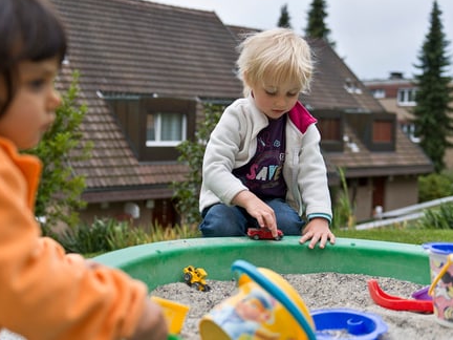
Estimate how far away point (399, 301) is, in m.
2.12
